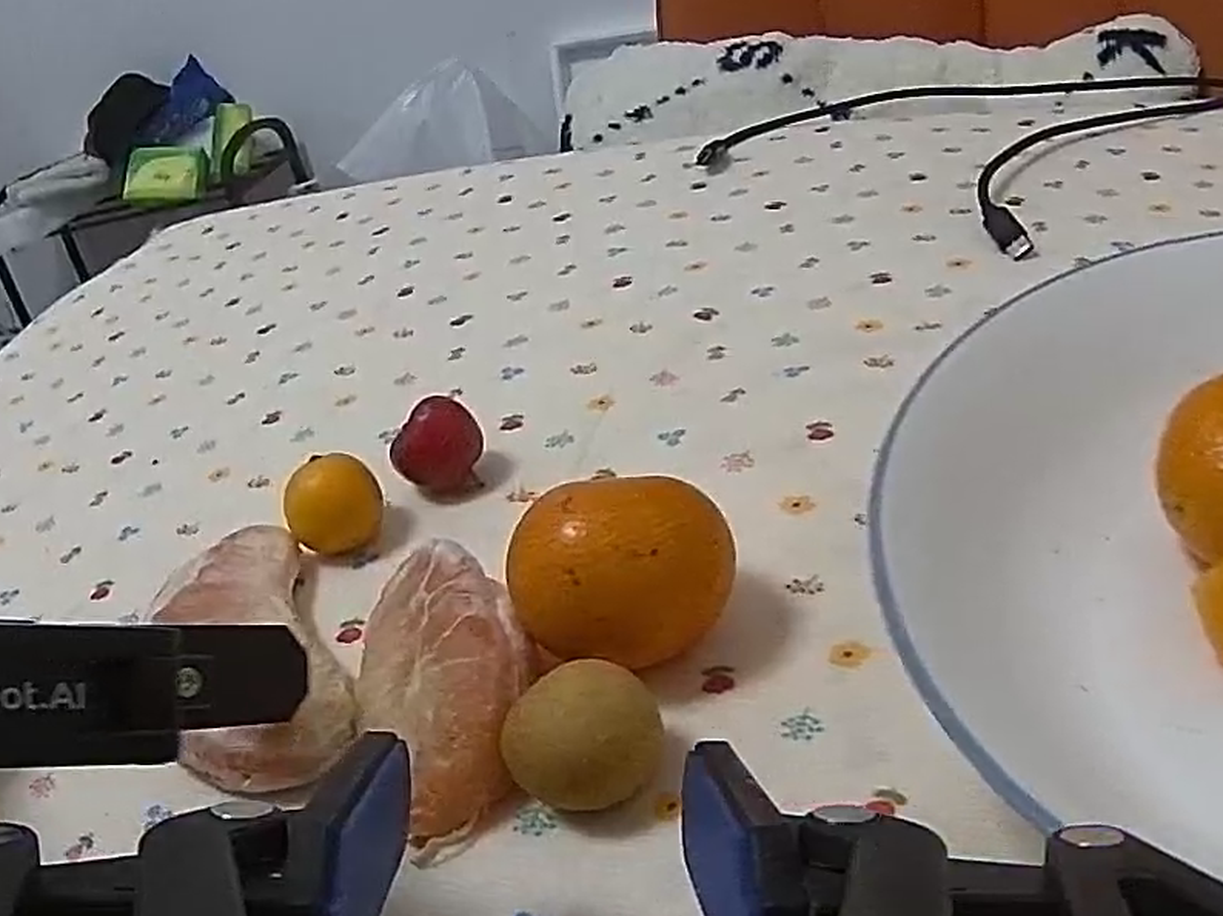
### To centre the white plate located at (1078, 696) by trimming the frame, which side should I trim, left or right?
left

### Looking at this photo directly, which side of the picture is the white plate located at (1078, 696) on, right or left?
right

